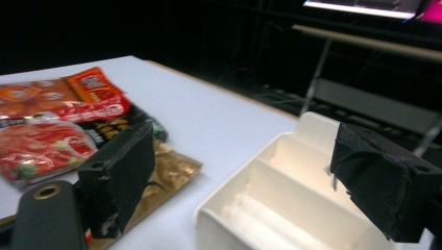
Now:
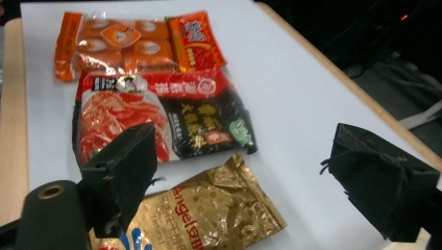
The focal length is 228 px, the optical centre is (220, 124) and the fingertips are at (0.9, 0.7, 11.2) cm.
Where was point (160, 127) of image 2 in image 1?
[80, 137]
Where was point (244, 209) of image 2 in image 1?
[169, 166]
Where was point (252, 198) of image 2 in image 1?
[173, 158]
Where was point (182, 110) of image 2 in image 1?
[98, 127]
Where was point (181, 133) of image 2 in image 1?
[102, 138]
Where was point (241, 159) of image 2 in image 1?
[158, 141]
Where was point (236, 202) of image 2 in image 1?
[161, 162]
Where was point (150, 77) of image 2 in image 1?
[60, 111]
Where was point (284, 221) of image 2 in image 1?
[200, 163]
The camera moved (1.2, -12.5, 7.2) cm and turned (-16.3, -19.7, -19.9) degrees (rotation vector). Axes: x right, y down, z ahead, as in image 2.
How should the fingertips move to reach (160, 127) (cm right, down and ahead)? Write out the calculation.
Same point in image 1: (80, 137)
Lens distortion: small
With the camera's turn undone = (80, 137) rotated by (16.3, 19.7, 19.9) degrees = (181, 42)
Shift in y = 42 - 127 = -85 px
Pixels from centre = 42 - 124 = -82 px
Depth = (focal length * move down - pixels from centre * move ahead) / shift = (228 * (-12.5) - (-82) * 7.2) / (-85) = (-2850 - (-590.4)) / (-85) = -2259.6 / (-85) = 26.6 cm
Right of the camera = (x - centre x) * depth / focal length = (160 - 220) * 26.6 / 228 = -7.0 cm
Down from the camera = (y - centre y) * depth / focal length = (127 - 124) * 26.6 / 228 = 0.4 cm
From the fingertips = (right, down, depth) - fingertips = (-7.0, 0.4, 26.6) - (0.9, 0.7, 11.2) = (-7.9, -0.3, 15.4) cm
If I closed now, would that point be between the fingertips? no
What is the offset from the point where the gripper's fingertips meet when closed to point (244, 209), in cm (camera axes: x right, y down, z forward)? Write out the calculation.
Same point in image 1: (169, 166)
Lens distortion: small
With the camera's turn undone = (169, 166) rotated by (16.3, 19.7, 19.9) degrees = (248, 95)
Shift in y = 95 - 209 = -114 px
Pixels from centre = 95 - 124 = -29 px
Depth = (focal length * move down - pixels from centre * move ahead) / shift = (228 * (-12.5) - (-29) * 7.2) / (-114) = (-2850 - (-208.8)) / (-114) = -2641.2 / (-114) = 23.2 cm
Right of the camera ~ 2.5 cm
Down from the camera ~ 8.8 cm
From the fingertips = (right, down, depth) - fingertips = (2.5, 8.8, 23.2) - (0.9, 0.7, 11.2) = (1.6, 8.1, 12.0) cm
If I closed now, would that point be between the fingertips? no
